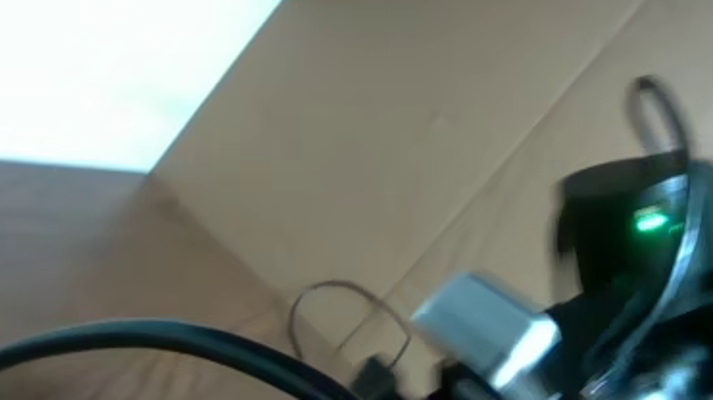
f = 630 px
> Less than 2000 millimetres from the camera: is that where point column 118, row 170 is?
Yes
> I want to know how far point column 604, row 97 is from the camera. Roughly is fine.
865 millimetres
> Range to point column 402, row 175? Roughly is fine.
938 millimetres
